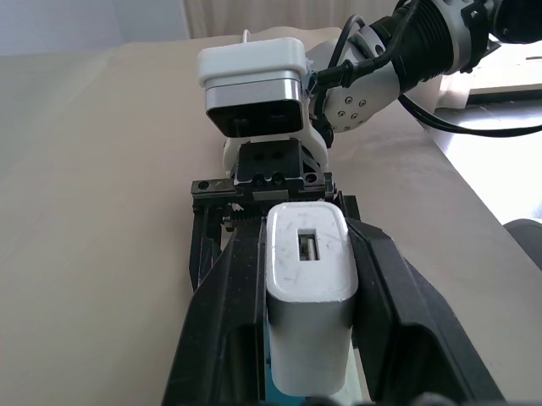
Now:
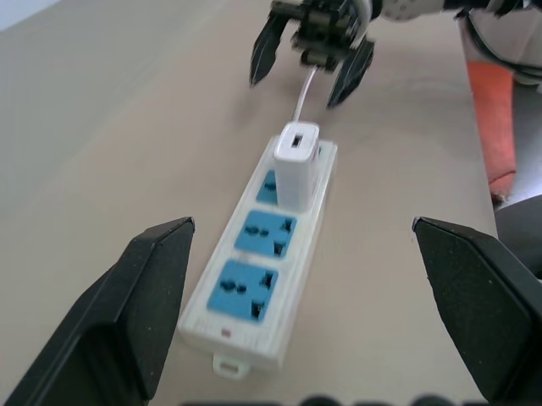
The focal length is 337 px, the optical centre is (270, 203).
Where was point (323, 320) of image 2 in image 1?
out of view
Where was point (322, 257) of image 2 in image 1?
out of view
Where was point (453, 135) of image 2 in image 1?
[430, 181]
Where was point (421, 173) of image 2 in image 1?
[423, 242]
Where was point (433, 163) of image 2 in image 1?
[429, 224]
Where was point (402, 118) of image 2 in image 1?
[364, 171]
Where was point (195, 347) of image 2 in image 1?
out of view
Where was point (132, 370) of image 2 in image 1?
on the gripper
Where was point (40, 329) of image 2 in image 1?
out of view
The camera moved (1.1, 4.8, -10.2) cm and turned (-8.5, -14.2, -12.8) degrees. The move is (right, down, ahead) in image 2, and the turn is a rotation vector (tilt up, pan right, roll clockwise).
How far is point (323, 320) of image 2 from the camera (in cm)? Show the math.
Same point in image 1: out of view, so can't triangulate
Estimated depth ≈ 21.0 cm
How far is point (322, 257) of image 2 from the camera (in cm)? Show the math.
Same point in image 1: out of view, so can't triangulate
Estimated depth ≈ 24.1 cm
